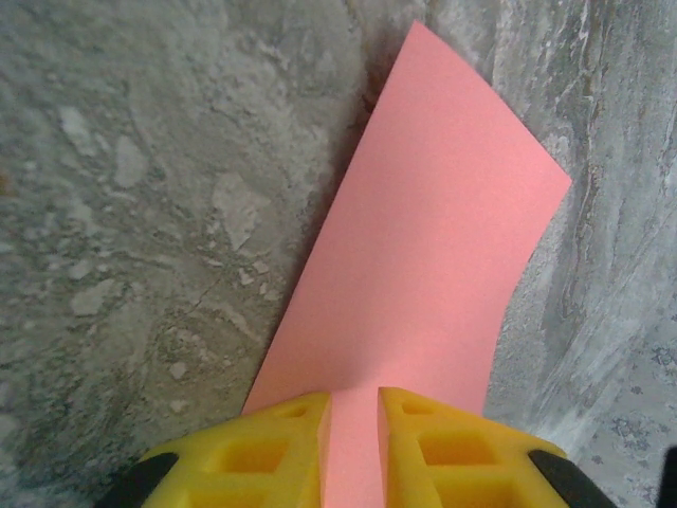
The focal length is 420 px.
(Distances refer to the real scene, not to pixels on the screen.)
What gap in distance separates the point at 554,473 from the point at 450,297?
57 millimetres

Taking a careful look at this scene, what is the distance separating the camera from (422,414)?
2.95 inches

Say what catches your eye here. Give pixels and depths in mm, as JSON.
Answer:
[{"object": "sheet", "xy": [423, 234], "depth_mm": 91}]

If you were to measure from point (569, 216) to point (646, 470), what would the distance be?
0.59 m

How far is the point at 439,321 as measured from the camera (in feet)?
0.37

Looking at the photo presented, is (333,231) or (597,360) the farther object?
(597,360)

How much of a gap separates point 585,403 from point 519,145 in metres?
0.35

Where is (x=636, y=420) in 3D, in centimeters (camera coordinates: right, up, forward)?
(40.2, -22.8, 56.4)

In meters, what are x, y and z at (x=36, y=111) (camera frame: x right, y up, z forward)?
(-0.030, 0.014, 0.040)

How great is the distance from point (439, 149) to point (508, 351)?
11.1 cm

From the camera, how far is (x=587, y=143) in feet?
0.44

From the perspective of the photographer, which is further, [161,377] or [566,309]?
[566,309]

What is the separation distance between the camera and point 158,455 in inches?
2.48

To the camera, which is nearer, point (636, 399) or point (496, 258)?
point (496, 258)

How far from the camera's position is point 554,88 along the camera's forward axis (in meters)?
0.11

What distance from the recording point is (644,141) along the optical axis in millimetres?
177

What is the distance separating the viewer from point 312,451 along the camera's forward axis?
6.4cm

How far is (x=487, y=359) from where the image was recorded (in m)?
0.15
